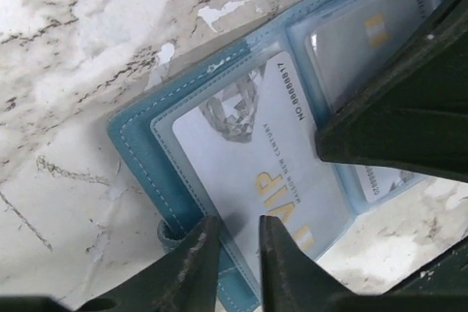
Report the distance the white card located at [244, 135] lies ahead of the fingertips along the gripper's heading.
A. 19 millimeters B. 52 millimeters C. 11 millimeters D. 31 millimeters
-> D.
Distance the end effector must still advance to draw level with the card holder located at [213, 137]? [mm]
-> 27 millimeters
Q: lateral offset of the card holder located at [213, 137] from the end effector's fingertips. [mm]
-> 10 millimeters to the left
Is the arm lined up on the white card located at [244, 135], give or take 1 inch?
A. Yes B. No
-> A.
